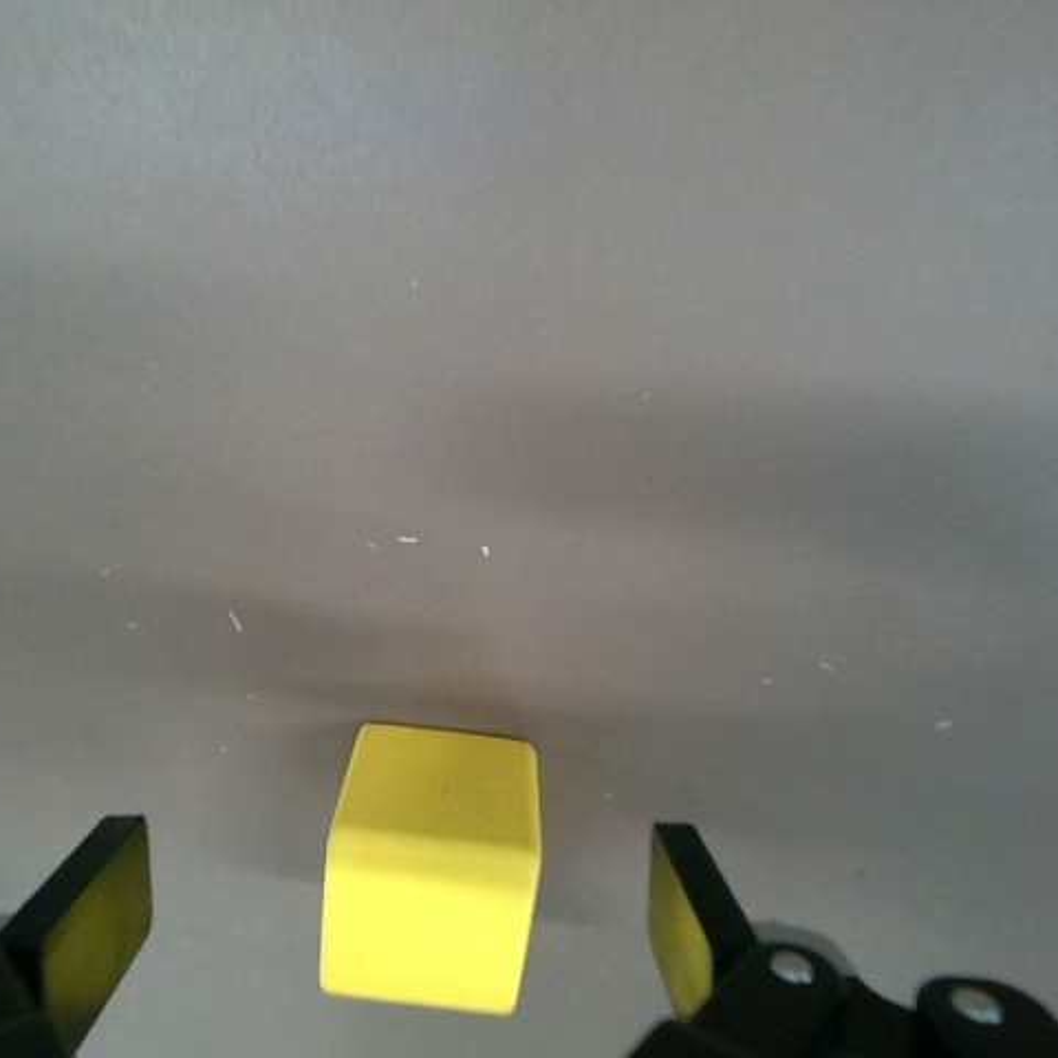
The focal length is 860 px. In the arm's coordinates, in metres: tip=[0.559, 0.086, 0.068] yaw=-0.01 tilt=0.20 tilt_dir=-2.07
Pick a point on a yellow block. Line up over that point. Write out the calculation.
Yellow block: at (437, 827)
Spot straight below the gripper: (446, 675)
Offset right in the picture ~ 0.002 m
Offset up in the picture ~ -0.018 m
Picture right, in the arm's axes = (cos(yaw), sin(yaw)) = (cos(-0.01), sin(-0.01)) = (1.000, -0.010)
Picture up, in the arm's axes = (-sin(yaw), cos(yaw)) = (0.010, 1.000)
Move = offset right * picture right + offset up * picture up = 0.002 * (1.000, -0.010) + (-0.018) * (0.010, 1.000) = (0.002, -0.018) m
Goal = tip + move = (0.559, 0.086) + (0.002, -0.018) = (0.561, 0.068) m
Distance to move = sqrt(0.002**2 + (-0.018)**2) = 0.018 m
Lined up to begin with (within 0.02 m)? 0.018 < 0.02, so yes
